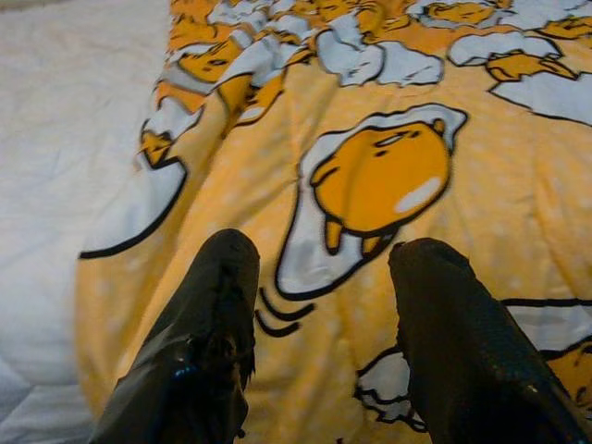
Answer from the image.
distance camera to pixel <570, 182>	31.4 cm
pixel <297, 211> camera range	30.8 cm
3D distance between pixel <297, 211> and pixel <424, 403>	23.6 cm
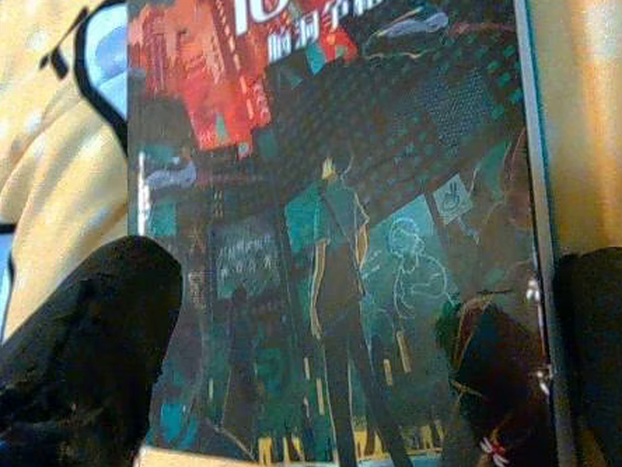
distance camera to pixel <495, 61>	10.3 cm
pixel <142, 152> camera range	18.3 cm
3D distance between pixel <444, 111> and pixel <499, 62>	1.3 cm
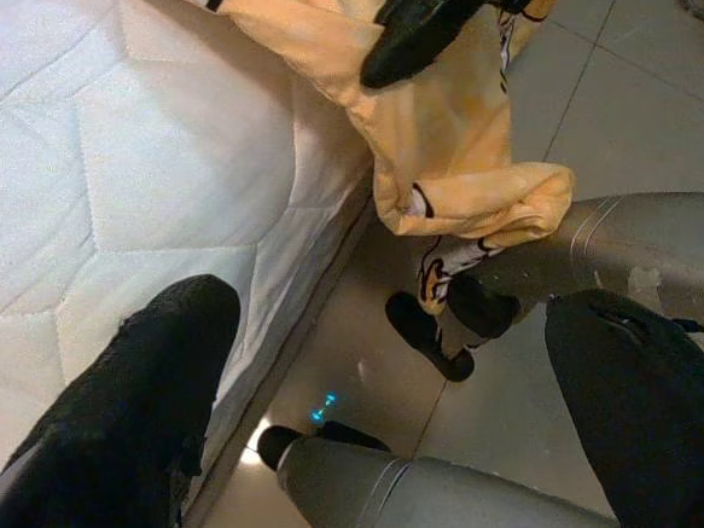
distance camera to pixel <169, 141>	26.9 cm
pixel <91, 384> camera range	6.4 cm
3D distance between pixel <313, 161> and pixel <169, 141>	9.3 cm
